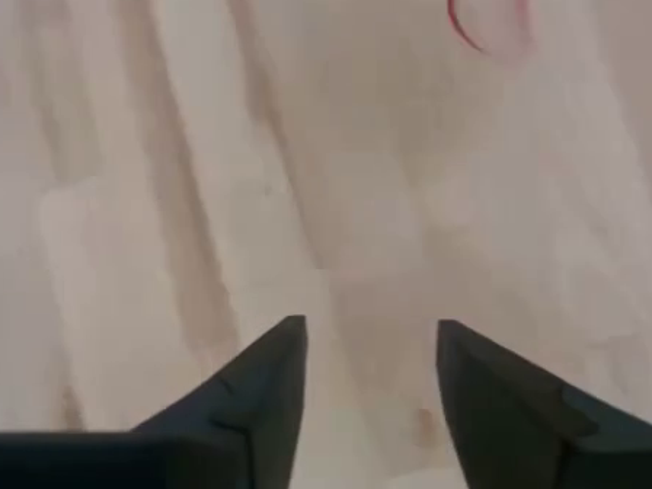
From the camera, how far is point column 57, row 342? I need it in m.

Close to 0.240 m.

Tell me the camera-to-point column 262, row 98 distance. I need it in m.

I'd say 0.225 m.

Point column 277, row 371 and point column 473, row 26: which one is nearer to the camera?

Point column 277, row 371, it seems.

